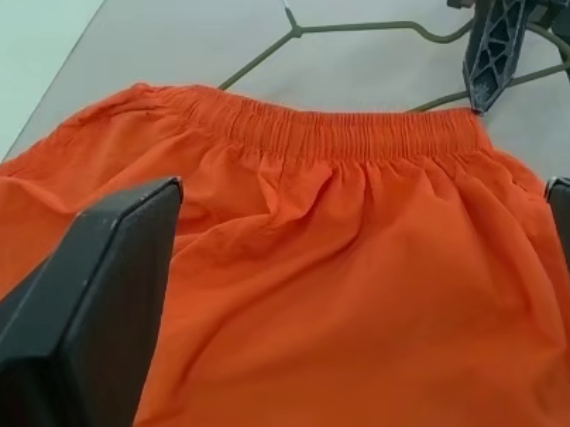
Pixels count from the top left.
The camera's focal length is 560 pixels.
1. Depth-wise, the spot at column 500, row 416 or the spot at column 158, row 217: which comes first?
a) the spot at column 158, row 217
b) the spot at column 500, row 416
a
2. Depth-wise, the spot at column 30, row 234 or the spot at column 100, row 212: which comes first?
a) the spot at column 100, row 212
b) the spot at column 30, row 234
a
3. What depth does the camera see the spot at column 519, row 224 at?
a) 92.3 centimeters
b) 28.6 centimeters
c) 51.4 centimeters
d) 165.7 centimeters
b
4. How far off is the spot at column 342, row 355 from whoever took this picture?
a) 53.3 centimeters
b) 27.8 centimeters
b
